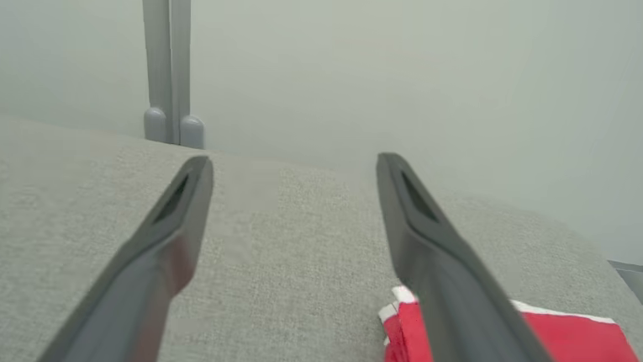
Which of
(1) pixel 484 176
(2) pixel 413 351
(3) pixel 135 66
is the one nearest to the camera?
(2) pixel 413 351

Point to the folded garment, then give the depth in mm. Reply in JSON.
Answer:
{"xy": [597, 359], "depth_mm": 258}

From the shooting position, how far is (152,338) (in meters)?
0.072

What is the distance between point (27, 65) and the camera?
2.155 ft

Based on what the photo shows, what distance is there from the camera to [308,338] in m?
0.271

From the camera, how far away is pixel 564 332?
0.875 ft

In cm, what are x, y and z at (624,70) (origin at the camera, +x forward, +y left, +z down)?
(62.4, -43.8, -16.1)

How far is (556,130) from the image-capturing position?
0.686 metres

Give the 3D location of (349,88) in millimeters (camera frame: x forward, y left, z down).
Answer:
(655, -44, -146)

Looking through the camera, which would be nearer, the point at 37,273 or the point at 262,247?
the point at 37,273

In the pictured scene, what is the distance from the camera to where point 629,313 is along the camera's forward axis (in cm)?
36.8

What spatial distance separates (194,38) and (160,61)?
0.080m

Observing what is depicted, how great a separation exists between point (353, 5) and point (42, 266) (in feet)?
1.633

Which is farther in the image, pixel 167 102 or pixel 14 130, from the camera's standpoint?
pixel 167 102

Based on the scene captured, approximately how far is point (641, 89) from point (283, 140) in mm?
547

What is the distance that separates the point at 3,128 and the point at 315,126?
0.444m

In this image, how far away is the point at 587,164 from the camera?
72.2 cm

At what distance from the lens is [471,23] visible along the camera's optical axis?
58.9cm
